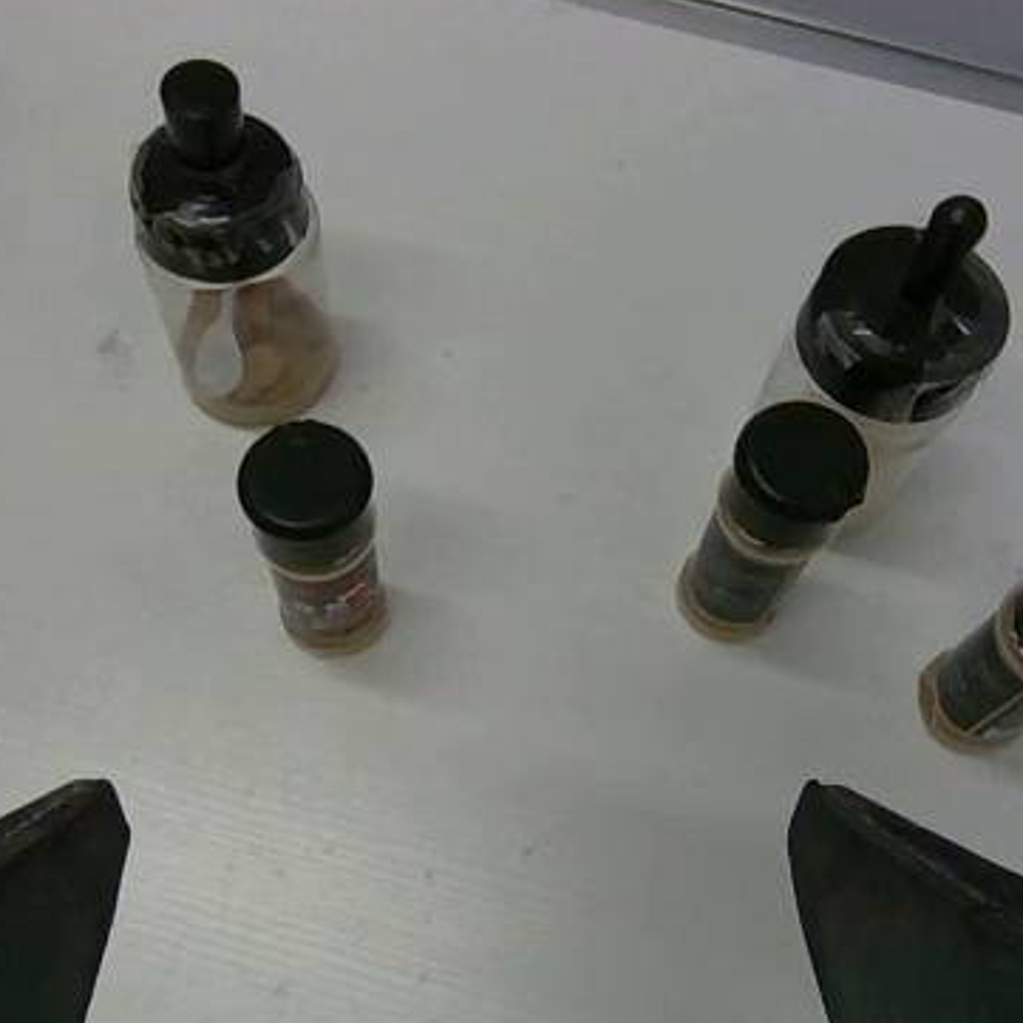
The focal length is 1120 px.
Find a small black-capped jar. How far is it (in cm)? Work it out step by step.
Location: (794, 480)
Edges: (718, 500), (822, 545)
Apparent size = sqrt((822 - 718)**2 + (545 - 500)**2) = 113 px
Real size ~ 3.5 cm
Distance from the camera = focal length * real size / apparent size = 1120 * 3.5 / 113 = 34.7 cm
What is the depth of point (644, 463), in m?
0.451
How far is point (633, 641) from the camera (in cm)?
42.3
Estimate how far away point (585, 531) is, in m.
0.440
